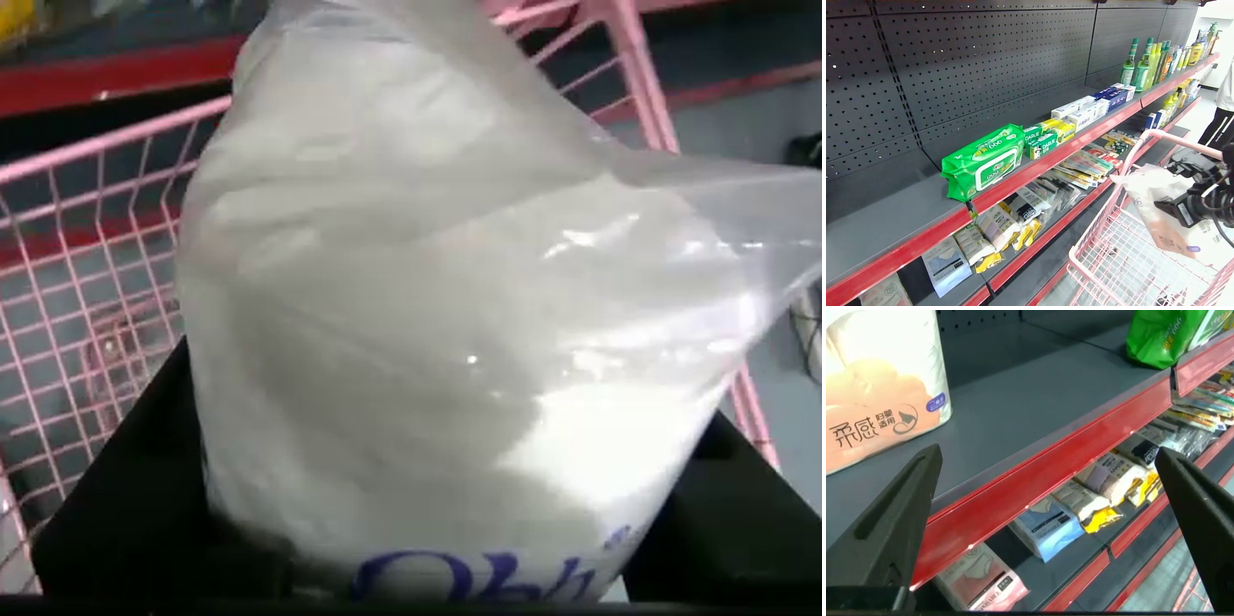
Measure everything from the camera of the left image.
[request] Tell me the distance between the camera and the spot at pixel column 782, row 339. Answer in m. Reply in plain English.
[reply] Roughly 1.42 m.
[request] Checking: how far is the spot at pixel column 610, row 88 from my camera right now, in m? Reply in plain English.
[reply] Maybe 1.05 m.
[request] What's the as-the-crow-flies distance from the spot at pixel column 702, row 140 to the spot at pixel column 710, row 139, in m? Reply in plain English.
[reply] About 0.02 m apart.
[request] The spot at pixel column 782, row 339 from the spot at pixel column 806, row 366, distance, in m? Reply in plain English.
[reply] Around 0.09 m.
